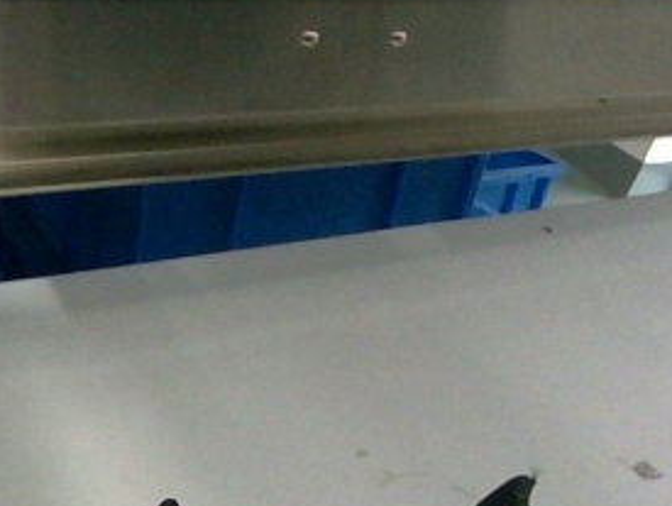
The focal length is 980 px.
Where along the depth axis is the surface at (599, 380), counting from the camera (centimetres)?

Estimated at 57 cm.

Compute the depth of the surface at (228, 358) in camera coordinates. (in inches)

20 in.

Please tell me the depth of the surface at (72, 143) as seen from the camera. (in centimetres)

The camera is 42 cm from the surface at (72, 143).

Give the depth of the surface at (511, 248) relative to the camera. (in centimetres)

Close to 69 cm.

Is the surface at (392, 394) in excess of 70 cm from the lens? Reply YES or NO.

NO.

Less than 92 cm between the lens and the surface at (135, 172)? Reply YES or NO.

YES.

